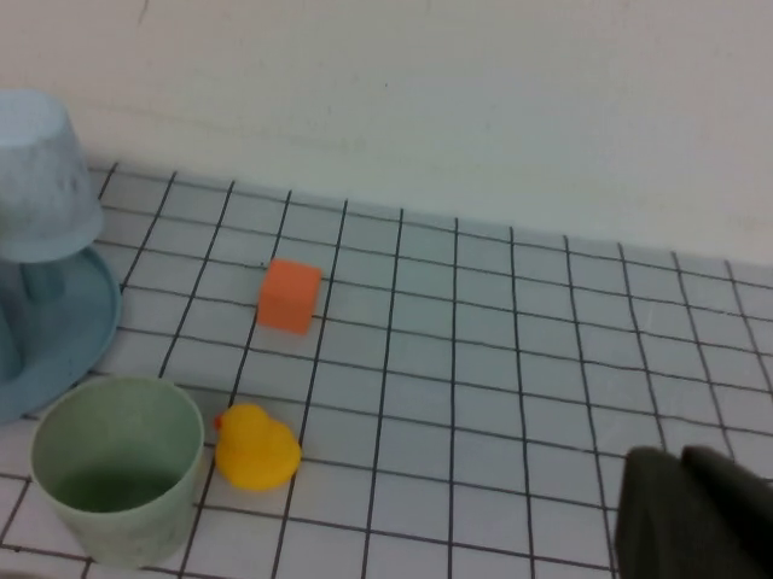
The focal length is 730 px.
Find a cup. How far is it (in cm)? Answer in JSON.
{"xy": [115, 466], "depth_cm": 40.1}
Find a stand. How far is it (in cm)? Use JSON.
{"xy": [54, 332], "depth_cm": 47.5}
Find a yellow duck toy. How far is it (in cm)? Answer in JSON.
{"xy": [254, 449], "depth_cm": 41.3}
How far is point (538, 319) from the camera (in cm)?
55.7
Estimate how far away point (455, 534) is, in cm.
42.6
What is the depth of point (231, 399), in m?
0.46
